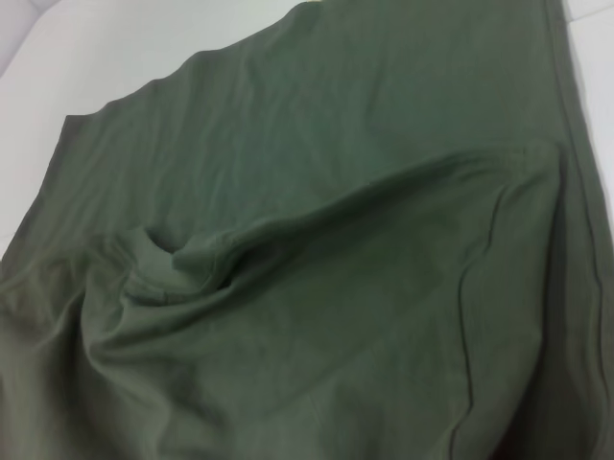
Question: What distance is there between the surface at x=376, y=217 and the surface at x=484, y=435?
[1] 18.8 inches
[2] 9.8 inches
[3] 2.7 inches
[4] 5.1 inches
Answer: [4] 5.1 inches

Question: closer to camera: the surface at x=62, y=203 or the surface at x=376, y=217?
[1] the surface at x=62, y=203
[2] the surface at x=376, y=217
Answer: [2] the surface at x=376, y=217

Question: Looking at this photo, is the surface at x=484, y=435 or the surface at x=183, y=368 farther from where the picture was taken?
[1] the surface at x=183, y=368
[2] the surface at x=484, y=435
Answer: [1] the surface at x=183, y=368

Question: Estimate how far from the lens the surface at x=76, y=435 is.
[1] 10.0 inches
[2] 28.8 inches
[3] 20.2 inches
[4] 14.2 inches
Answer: [4] 14.2 inches

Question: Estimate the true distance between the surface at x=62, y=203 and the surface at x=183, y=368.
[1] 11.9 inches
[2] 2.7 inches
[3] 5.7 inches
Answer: [1] 11.9 inches

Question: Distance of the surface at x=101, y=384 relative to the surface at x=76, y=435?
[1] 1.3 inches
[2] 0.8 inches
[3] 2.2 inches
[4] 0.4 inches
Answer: [1] 1.3 inches

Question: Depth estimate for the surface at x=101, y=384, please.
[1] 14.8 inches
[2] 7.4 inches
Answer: [1] 14.8 inches

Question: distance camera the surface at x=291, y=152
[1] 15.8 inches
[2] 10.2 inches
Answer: [1] 15.8 inches

